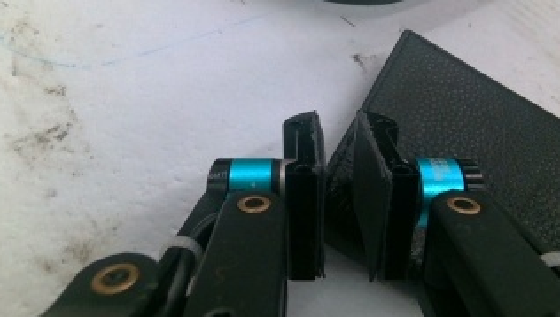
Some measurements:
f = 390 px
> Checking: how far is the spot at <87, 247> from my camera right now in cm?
roughly 10.4 cm
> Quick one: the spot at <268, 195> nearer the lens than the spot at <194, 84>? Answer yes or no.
yes
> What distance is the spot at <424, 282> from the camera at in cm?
roughly 7.6 cm
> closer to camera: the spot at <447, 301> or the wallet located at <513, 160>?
the spot at <447, 301>
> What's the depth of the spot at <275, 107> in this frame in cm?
roughly 14.2 cm
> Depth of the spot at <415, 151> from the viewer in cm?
roughly 12.6 cm
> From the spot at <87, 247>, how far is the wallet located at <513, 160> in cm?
roughly 14.2 cm
